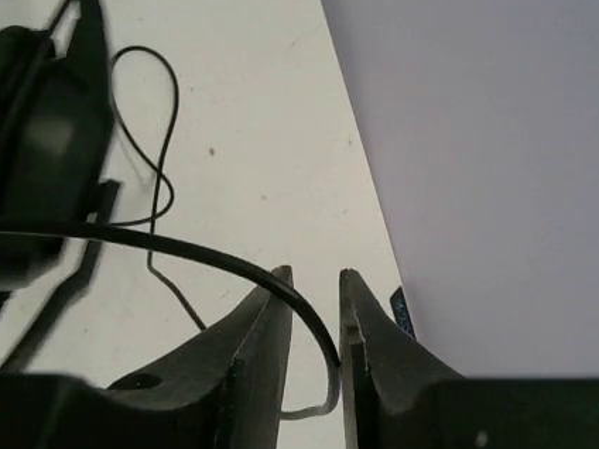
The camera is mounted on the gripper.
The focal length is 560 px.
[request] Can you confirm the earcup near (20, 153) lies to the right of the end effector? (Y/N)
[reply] N.
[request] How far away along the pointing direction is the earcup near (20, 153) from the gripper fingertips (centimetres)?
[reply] ~4.8 centimetres.
